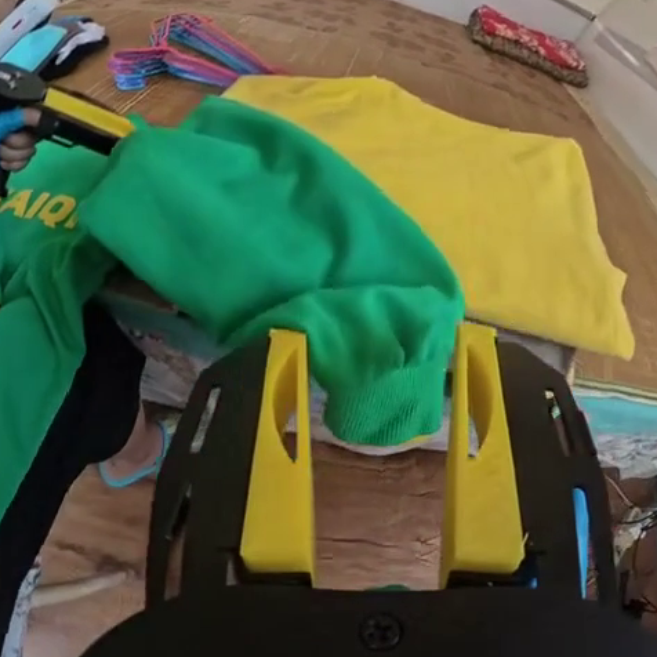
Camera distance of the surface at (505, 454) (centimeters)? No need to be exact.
roughly 7 cm

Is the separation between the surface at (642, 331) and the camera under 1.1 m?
yes

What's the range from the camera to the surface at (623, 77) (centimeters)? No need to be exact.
roughly 120 cm

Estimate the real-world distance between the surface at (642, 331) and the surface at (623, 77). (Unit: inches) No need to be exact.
roughly 60 in

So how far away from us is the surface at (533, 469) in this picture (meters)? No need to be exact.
roughly 0.07 m

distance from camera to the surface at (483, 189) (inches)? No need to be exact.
roughly 11 in

